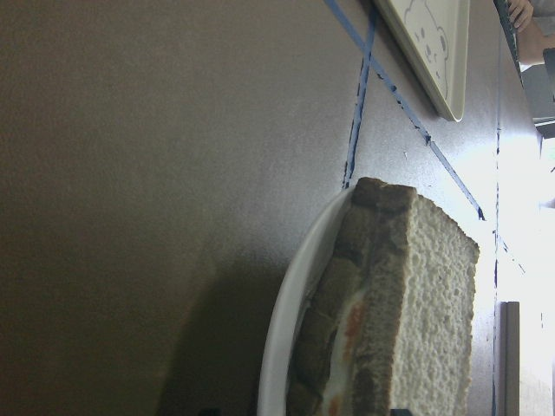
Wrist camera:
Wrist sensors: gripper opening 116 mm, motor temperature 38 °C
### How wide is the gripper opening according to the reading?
The gripper opening reads 116 mm.

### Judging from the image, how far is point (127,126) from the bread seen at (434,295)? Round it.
15 cm

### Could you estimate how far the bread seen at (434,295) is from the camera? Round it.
18 cm

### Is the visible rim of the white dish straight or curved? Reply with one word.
Curved

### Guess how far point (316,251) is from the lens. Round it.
17 cm

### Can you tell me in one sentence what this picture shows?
A sandwich sits on a white plate on a table marked with blue lines, with part of a pale tray with a drawing on it near the top and someone's hand in the upper right corner.

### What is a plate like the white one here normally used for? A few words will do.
Serving or holding food

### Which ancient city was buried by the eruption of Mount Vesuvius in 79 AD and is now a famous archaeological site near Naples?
Pompeii was buried by that eruption.

